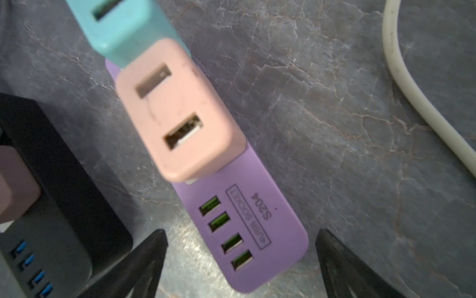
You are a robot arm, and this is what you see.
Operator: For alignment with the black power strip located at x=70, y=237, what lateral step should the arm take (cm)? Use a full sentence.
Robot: In the left-right direction, the black power strip located at x=70, y=237 is displaced from the claw by 10 centimeters left.
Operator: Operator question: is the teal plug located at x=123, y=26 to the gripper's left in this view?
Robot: Yes
